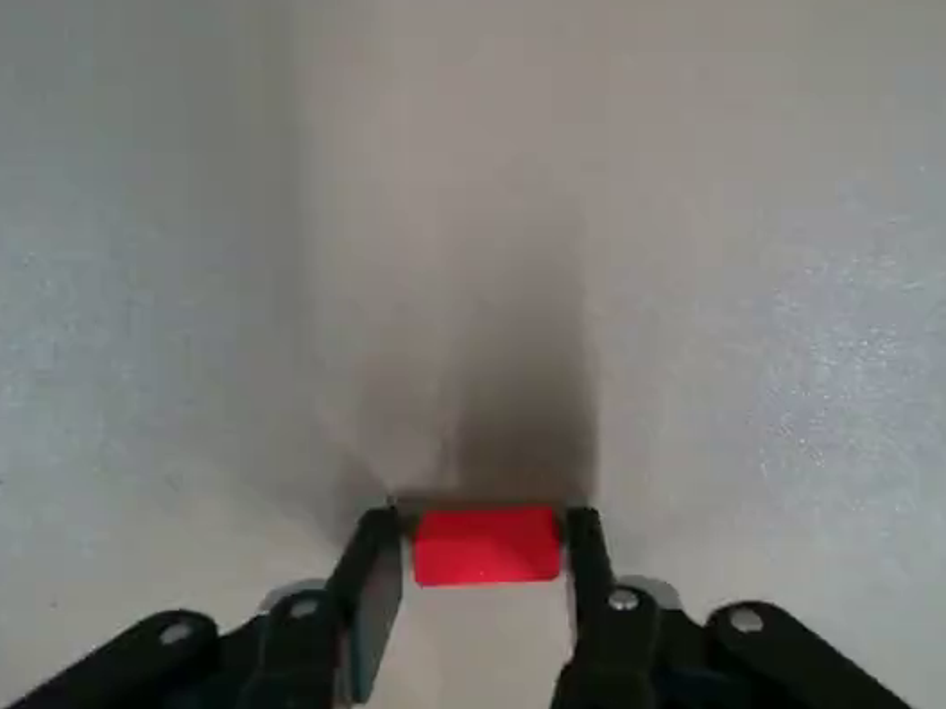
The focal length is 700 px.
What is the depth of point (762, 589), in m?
0.155
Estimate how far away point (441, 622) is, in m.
0.160
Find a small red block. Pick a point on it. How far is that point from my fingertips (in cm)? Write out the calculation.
Where the fingertips would meet: at (487, 541), depth: about 15.6 cm
Small red block: at (500, 545), depth: about 14.6 cm
Ahead = object depth - fingertip depth = 14.6 - 15.6 = -1.0 cm
Right of the fingertips: about 0.3 cm
Down from the fingertips: about -0.2 cm
Distance = sqrt(ahead^2 + right^2 + down^2) = sqrt((-1.0)^2 + 0.3^2 + (-0.2)^2) = 1.1 cm
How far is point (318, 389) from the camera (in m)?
0.150
